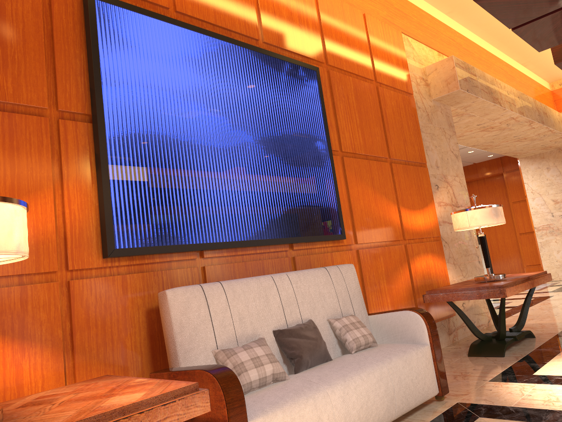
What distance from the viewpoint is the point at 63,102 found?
2461 millimetres

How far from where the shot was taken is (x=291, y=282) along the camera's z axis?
2995 millimetres

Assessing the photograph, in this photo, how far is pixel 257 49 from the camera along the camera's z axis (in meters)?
3.56

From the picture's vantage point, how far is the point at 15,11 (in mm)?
2383

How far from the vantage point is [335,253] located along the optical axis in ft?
12.5

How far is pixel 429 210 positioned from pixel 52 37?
3.91 meters

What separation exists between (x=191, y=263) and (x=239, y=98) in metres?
1.18

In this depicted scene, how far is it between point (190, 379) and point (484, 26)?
719cm

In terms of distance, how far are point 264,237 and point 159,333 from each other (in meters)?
0.94

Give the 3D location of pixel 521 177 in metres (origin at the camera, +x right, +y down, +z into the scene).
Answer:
(6.01, -0.34, 12.17)

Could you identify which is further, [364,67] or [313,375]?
[364,67]

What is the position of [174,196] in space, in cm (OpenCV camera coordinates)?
(-61, 3, 276)

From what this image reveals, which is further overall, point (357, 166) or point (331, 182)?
point (357, 166)

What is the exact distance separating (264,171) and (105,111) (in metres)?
1.17

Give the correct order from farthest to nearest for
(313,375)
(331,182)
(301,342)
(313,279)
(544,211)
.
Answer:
(544,211), (331,182), (313,279), (301,342), (313,375)

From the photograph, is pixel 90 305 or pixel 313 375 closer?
pixel 90 305

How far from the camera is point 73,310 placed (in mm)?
2281

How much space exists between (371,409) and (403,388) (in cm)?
33

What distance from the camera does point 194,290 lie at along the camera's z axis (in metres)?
2.50

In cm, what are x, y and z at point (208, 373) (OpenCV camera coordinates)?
(-29, 74, 198)

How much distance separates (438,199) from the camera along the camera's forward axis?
17.8 ft

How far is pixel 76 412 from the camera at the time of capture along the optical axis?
4.89ft

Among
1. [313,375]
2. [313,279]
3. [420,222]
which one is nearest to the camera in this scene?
[313,375]
